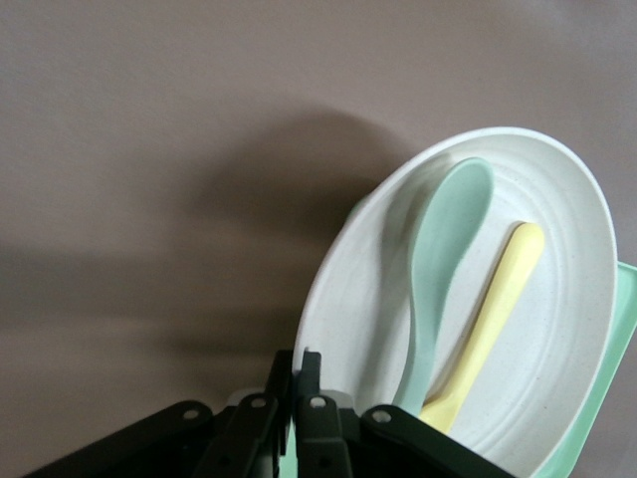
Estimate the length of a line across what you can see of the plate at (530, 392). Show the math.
Real size ≈ 13.9 cm
Opposite edges: (429, 392), (534, 132)
Apparent size = √((534 − 429)² + (392 − 132)²) = 280 px
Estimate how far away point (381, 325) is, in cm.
18.3
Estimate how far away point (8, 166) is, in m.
0.166
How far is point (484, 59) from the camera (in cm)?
25.5
